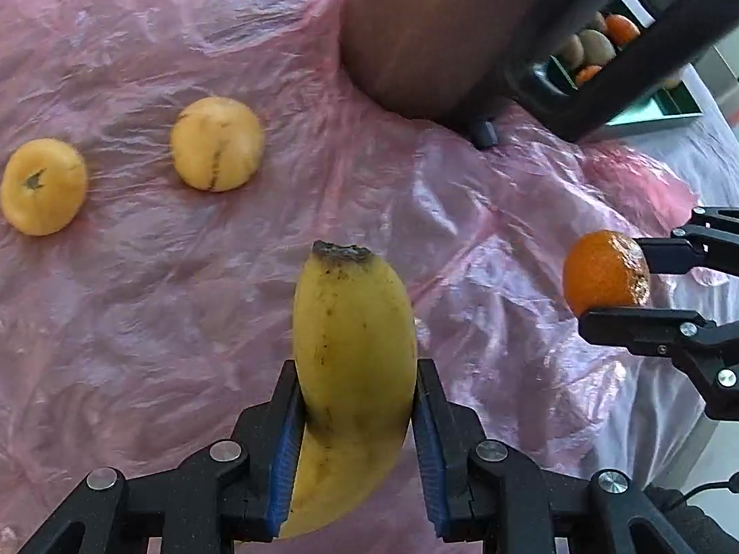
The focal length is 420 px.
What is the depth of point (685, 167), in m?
0.351
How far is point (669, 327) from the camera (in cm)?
11.9
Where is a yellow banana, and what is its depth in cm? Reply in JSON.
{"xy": [352, 350], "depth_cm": 9.1}
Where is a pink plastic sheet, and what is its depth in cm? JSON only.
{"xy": [116, 12], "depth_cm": 22.0}
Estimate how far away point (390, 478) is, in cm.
19.1
